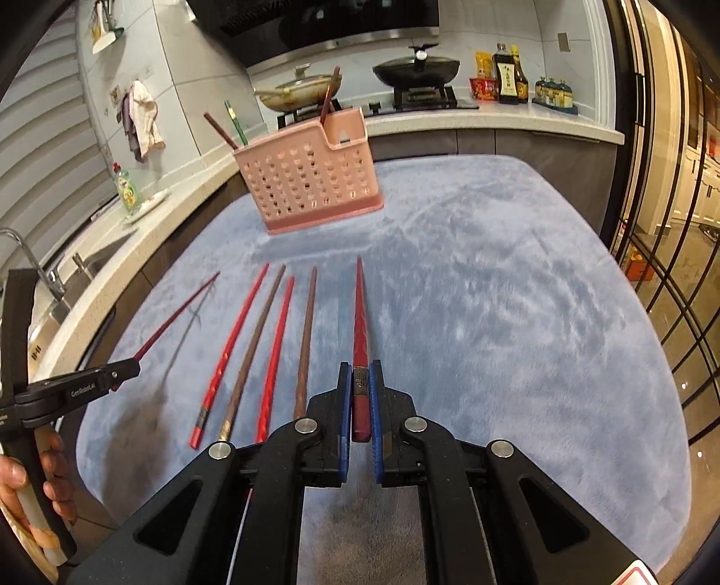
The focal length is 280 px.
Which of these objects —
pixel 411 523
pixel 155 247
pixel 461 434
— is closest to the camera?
pixel 411 523

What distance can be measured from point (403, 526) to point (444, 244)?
265 mm

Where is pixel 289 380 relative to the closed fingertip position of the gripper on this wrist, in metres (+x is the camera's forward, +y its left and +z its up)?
(0.086, 0.059, -0.027)

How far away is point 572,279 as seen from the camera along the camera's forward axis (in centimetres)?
21.4

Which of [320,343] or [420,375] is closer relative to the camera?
[420,375]

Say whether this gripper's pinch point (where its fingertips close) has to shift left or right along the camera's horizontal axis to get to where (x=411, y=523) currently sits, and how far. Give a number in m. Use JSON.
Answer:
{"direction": "right", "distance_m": 0.028}

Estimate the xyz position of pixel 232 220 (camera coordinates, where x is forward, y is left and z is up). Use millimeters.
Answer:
(505, 260, 166)

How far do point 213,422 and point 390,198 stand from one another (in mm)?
371

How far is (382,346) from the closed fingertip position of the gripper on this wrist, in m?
0.09

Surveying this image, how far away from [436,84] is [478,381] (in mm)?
994

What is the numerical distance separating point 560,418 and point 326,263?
0.903ft

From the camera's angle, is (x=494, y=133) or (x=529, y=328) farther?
(x=494, y=133)

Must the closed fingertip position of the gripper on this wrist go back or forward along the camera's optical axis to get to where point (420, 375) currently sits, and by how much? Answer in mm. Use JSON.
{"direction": "forward", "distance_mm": 63}

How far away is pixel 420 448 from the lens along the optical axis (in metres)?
0.07

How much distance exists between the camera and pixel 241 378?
0.731 ft

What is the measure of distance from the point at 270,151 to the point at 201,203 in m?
0.41

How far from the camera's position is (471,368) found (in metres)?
0.18

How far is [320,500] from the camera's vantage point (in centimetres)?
14.3

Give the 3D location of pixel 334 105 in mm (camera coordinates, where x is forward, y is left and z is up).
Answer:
(921, 109, 799)

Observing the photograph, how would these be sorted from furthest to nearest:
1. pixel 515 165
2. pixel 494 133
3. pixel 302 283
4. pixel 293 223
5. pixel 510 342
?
pixel 494 133 > pixel 515 165 > pixel 293 223 > pixel 302 283 > pixel 510 342

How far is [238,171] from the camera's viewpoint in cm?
77.0

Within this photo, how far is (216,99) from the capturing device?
0.76 m

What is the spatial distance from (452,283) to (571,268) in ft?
0.44

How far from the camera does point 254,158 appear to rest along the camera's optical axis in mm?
321

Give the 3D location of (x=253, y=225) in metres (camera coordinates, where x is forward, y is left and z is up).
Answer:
(0.457, 0.191, 0.136)

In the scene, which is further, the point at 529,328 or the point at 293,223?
the point at 293,223

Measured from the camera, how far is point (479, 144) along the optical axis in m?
0.67
